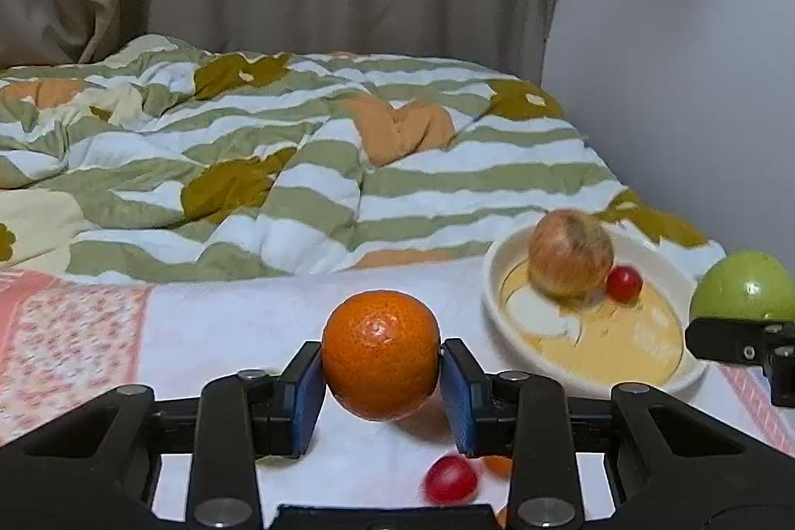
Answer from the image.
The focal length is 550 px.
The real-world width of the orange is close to 3.1cm.
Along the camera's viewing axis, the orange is 13.4cm out.
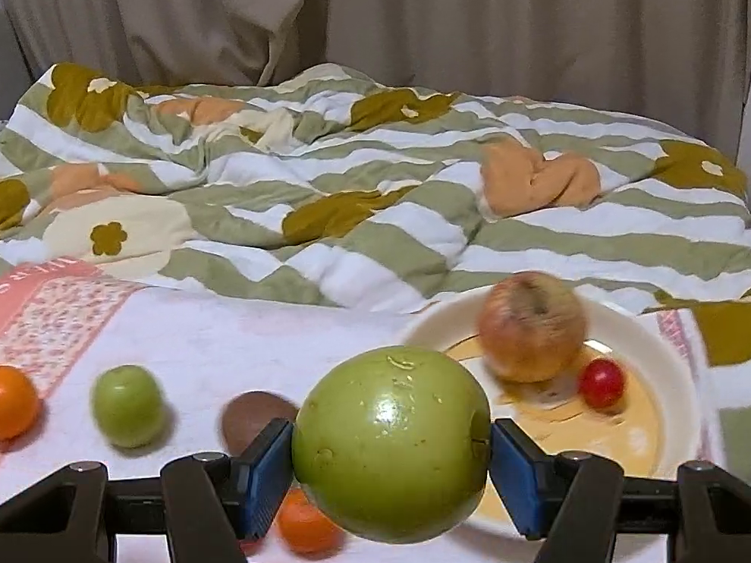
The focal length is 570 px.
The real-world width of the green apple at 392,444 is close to 4.5cm.
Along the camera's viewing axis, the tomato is 33.4cm out.
